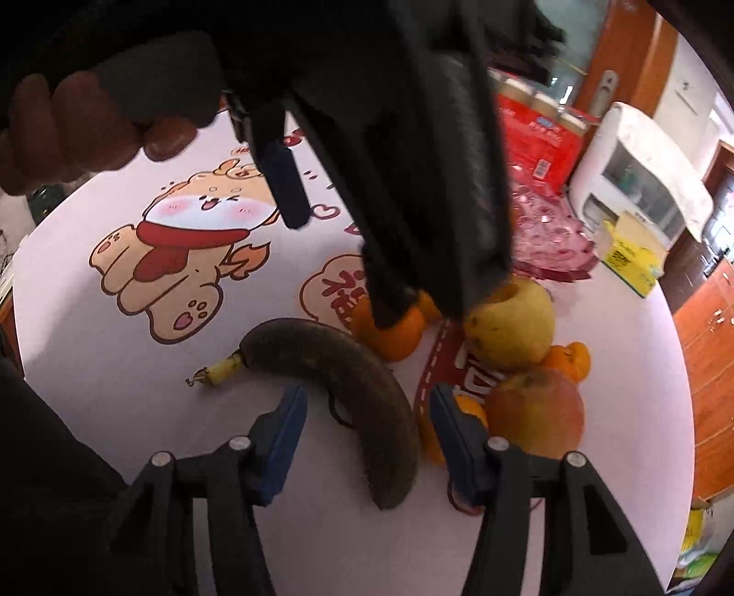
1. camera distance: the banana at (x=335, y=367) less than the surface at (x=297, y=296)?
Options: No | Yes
Yes
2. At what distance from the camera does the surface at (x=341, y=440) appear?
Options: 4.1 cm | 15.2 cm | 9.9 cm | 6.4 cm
15.2 cm
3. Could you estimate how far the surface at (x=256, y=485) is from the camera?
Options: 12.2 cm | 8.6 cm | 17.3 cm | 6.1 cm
6.1 cm
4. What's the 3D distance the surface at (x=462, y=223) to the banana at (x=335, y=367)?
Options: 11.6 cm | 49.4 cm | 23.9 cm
11.6 cm
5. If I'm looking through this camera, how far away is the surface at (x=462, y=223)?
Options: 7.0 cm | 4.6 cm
4.6 cm
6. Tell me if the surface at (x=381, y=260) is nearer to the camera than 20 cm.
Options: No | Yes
Yes
